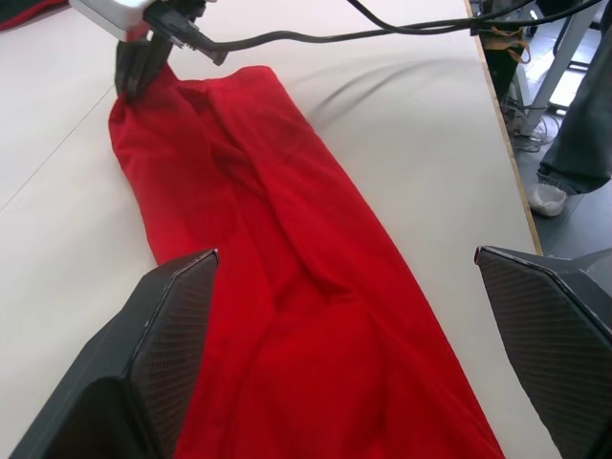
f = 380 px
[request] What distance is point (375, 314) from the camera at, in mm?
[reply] 201 mm
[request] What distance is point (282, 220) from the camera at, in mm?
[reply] 250 mm
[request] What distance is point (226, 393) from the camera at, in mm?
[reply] 182 mm
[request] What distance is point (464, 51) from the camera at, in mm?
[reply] 392 mm
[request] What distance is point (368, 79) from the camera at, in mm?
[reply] 376 mm
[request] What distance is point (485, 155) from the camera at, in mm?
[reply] 289 mm
